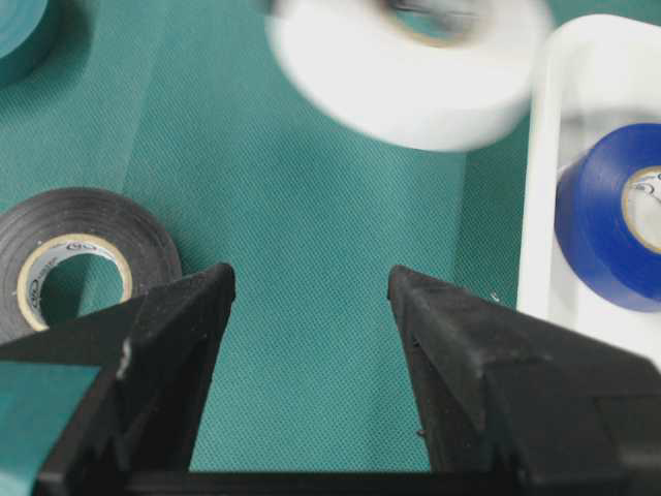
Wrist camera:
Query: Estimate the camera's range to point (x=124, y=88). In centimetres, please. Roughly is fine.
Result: 26
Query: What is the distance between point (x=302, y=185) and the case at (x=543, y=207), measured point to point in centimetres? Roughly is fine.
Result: 9
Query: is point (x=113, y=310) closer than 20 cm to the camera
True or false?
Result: true
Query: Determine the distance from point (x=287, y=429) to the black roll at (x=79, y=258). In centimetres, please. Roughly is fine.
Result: 10
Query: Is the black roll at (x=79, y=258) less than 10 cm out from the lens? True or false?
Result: false
